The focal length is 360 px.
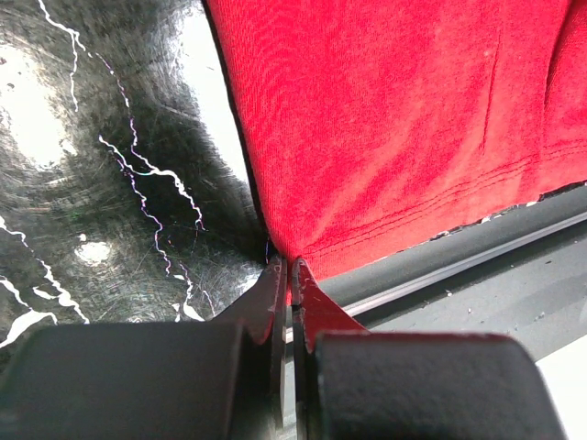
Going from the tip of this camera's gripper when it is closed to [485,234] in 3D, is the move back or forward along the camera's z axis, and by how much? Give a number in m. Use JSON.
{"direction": "forward", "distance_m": 0.058}

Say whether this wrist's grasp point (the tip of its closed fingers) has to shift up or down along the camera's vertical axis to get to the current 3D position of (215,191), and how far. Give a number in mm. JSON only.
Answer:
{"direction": "up", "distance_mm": 31}

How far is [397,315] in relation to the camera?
0.199 metres

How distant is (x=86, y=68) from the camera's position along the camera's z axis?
9.8 centimetres

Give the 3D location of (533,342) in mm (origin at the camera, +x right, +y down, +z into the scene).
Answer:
(189, 94, 280)

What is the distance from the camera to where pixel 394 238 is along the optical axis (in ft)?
0.552

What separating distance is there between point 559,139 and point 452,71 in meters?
0.080

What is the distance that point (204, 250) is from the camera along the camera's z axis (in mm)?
137

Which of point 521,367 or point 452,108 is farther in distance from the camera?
point 452,108

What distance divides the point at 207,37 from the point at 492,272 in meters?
0.207

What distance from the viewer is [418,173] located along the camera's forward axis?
0.519 feet

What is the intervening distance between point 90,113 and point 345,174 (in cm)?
9.1

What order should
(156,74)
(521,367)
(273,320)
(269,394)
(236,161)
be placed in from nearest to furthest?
(521,367)
(269,394)
(273,320)
(156,74)
(236,161)

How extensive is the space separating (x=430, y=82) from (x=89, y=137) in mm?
126

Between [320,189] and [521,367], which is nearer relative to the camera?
[521,367]

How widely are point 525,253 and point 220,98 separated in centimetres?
21.6

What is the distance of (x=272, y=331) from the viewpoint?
0.076 m

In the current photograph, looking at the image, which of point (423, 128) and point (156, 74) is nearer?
point (156, 74)

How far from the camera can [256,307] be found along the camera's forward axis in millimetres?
92

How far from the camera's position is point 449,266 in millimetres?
207

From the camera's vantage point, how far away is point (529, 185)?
185mm

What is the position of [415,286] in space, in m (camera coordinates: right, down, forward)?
(0.069, 0.036, 0.203)

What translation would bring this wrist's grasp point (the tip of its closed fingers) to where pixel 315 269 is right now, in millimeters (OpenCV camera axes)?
(11, 1, 8)

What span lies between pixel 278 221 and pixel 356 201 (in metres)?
0.035

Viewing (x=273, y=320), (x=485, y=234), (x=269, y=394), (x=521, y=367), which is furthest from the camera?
(x=485, y=234)

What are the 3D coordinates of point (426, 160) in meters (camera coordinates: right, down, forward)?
(0.058, -0.028, 0.157)

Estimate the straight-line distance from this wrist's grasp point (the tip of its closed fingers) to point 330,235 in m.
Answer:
0.023
